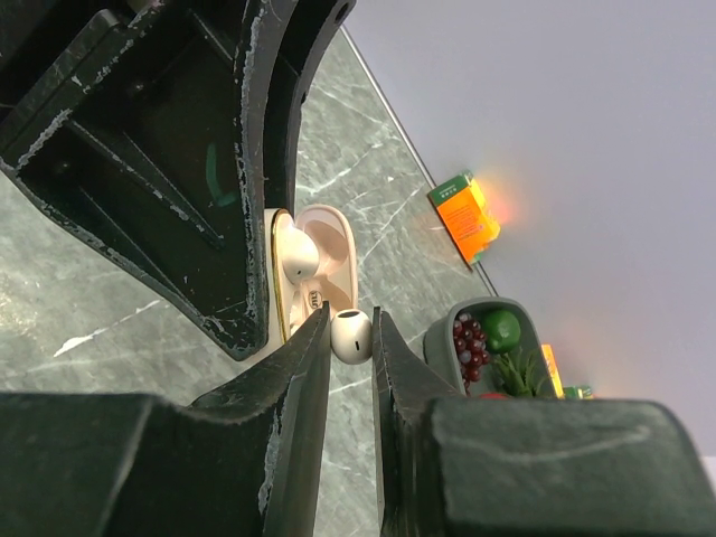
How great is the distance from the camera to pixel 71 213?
0.389 ft

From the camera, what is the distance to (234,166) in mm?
120

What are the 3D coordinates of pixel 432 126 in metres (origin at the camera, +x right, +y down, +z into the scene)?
(0.119, -0.249, 0.788)

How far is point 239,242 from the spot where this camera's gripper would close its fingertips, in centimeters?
4.6

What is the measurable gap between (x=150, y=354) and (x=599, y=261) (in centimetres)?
66.8

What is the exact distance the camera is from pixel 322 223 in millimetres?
155

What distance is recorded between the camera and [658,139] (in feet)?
2.00

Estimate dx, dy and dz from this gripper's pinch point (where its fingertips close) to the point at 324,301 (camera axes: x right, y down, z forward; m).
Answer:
(-0.010, -0.006, 0.010)

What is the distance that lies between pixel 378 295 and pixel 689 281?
47.0 cm

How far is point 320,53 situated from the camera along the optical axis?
15.4 centimetres

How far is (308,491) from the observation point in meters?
0.10

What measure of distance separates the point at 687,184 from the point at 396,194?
16.25 inches

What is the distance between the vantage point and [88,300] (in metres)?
0.36

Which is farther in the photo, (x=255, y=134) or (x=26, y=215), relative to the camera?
(x=26, y=215)

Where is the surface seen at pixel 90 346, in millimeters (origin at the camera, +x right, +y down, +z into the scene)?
(-219, 64, 346)

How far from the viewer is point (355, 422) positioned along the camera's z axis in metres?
0.50

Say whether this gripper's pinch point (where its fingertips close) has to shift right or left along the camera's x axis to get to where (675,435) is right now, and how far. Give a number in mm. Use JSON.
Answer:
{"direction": "right", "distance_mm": 28}

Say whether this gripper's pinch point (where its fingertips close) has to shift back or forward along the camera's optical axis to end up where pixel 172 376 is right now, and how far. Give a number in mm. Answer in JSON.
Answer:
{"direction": "forward", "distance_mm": 233}

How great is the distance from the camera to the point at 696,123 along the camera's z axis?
0.58 meters

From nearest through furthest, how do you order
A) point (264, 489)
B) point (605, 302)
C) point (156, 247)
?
1. point (264, 489)
2. point (156, 247)
3. point (605, 302)

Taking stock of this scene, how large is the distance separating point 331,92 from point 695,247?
0.58 m

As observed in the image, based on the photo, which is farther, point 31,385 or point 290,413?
point 31,385

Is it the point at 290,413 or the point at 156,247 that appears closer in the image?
the point at 290,413

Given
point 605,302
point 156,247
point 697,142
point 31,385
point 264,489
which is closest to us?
point 264,489

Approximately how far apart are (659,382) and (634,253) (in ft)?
0.75

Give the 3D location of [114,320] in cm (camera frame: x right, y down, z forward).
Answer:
(-21.0, 4.6, 36.5)

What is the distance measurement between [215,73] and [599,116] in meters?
0.67
